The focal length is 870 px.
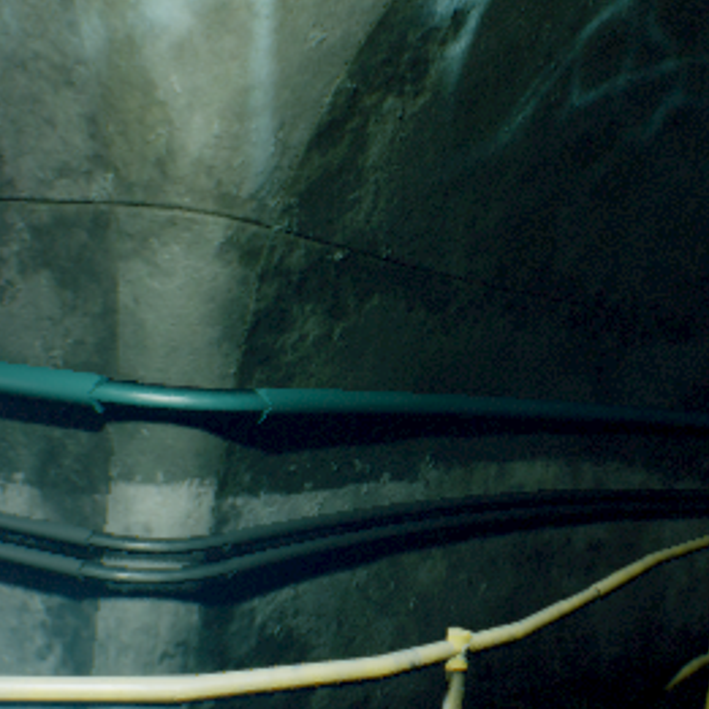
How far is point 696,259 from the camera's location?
16.7ft

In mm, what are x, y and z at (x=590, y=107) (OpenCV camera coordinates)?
(1138, -1183, 3992)

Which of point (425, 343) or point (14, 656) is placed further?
point (425, 343)

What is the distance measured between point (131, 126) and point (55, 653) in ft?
5.84

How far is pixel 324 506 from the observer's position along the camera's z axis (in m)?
3.69

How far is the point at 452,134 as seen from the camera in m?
3.60

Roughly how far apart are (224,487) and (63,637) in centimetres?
71

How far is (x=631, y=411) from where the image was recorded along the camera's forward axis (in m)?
5.05

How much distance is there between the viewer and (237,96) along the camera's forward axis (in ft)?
9.31

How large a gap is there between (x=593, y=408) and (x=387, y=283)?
1.78 meters

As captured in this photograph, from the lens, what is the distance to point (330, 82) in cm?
299

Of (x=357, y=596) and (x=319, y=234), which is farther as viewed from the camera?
(x=357, y=596)

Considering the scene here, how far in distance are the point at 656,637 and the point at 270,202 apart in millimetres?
4019

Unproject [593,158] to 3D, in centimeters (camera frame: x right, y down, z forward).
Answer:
(123, -100, 427)

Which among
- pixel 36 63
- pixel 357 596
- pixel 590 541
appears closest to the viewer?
pixel 36 63

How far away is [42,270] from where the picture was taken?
3.25 meters

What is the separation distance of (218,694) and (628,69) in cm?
334

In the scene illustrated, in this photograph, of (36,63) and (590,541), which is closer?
(36,63)

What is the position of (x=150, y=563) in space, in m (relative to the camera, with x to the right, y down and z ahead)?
(-0.63, 0.69, 3.07)

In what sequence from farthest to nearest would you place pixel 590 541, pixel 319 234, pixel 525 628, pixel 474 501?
pixel 590 541 → pixel 474 501 → pixel 319 234 → pixel 525 628

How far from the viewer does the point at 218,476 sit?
3178mm

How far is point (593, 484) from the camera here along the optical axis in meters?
5.12

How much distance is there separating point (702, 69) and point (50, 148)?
9.65 ft
